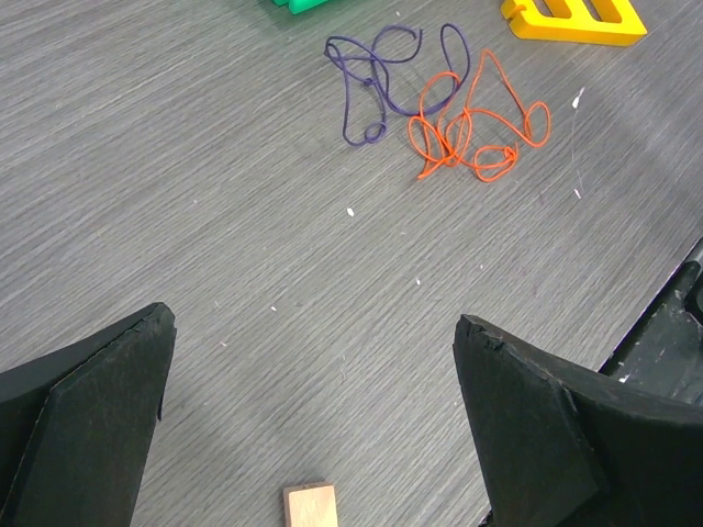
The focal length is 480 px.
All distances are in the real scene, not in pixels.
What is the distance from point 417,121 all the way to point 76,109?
222 millimetres

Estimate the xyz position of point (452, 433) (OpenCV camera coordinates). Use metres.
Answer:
(0.060, 0.101, 0.287)

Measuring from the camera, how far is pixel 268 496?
0.802 ft

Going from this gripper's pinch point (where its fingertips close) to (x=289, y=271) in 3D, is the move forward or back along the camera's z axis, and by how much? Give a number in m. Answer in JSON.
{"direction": "forward", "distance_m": 0.133}

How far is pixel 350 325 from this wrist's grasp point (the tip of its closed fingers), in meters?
0.138

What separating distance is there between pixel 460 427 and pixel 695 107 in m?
0.379

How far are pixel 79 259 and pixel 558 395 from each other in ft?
0.801

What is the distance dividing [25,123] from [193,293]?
136 mm

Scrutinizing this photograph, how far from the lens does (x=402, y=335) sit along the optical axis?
294mm

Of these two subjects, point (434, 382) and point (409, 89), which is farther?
point (409, 89)

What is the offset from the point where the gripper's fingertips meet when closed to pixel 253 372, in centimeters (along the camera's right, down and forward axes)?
(-4.2, 4.2, 11.0)

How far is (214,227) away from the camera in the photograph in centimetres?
27.4

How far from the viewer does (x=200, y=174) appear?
280mm

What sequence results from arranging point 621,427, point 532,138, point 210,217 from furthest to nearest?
point 532,138
point 210,217
point 621,427

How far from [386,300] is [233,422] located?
0.115 metres

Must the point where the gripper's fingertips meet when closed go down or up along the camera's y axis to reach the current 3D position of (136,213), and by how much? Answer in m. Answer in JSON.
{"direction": "up", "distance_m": 0.047}

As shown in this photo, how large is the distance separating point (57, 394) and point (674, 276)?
1.418ft

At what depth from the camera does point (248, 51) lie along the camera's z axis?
0.315 m

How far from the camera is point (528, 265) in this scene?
1.110 ft

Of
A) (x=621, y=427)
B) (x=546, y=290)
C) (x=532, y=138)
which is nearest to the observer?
(x=621, y=427)

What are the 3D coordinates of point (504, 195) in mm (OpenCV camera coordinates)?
(110, -49, 349)

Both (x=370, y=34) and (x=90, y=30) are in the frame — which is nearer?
(x=90, y=30)

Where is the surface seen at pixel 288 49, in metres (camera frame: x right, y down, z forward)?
(-0.044, -0.148, 0.325)

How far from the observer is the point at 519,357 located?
0.104 m

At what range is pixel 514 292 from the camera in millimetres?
329

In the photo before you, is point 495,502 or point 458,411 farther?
point 458,411

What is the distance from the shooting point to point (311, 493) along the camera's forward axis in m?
0.239
